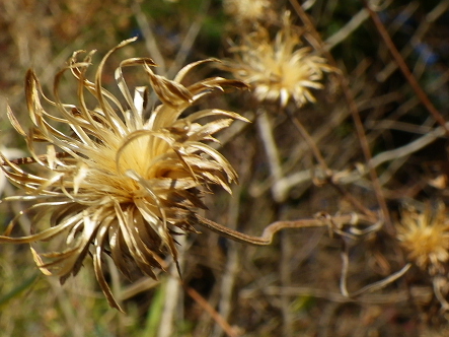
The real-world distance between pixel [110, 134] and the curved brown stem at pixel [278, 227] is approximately four centimetres.
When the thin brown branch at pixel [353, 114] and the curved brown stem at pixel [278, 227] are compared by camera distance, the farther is the thin brown branch.
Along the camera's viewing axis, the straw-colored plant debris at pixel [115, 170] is nineteen centimetres out.
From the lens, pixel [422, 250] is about twenty-five centimetres away.
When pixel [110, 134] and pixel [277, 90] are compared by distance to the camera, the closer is pixel [110, 134].
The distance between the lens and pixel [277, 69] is twenty-five centimetres.
